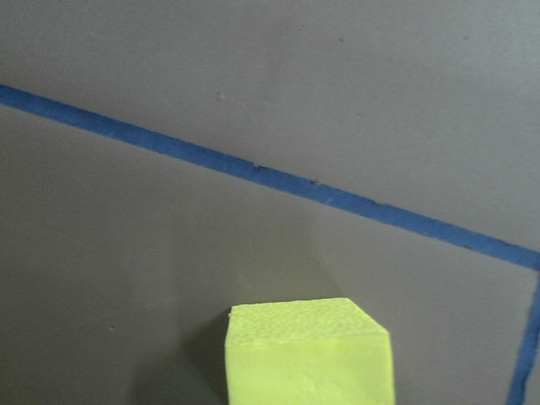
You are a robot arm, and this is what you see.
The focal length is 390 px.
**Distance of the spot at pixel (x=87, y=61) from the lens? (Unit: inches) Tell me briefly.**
The spot at pixel (x=87, y=61) sits 7.8 inches from the camera.

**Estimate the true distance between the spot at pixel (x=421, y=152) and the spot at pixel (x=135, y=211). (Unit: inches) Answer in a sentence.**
Between the spot at pixel (x=421, y=152) and the spot at pixel (x=135, y=211), the distance is 5.9 inches.

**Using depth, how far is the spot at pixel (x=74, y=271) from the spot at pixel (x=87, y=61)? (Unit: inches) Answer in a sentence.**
The segment joining the spot at pixel (x=74, y=271) and the spot at pixel (x=87, y=61) has a length of 4.2 inches.

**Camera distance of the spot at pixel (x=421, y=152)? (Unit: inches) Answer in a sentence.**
Measured from the camera, the spot at pixel (x=421, y=152) is 8.1 inches away.

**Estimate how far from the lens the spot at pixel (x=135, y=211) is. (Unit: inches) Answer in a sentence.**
From the viewpoint of this photo, the spot at pixel (x=135, y=211) is 7.8 inches away.

